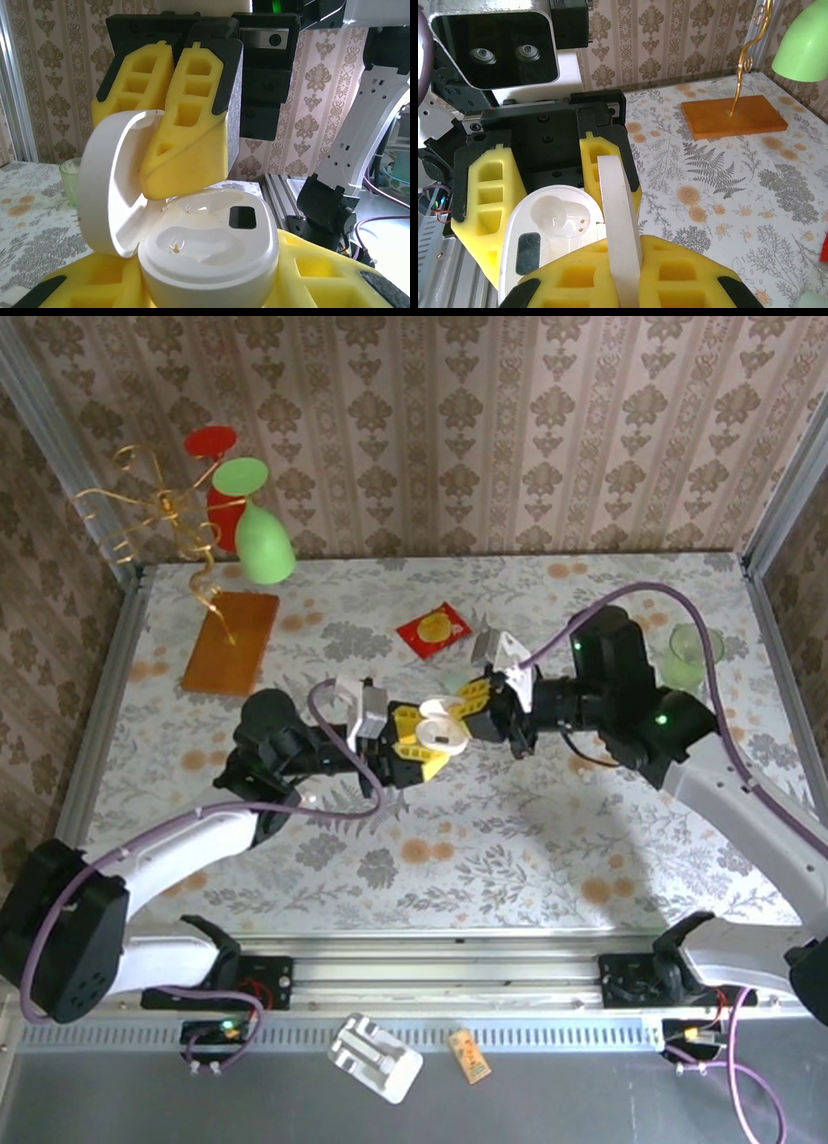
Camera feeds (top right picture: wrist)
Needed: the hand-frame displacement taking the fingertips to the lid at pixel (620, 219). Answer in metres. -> left 0.003m, up 0.022m, back 0.010m
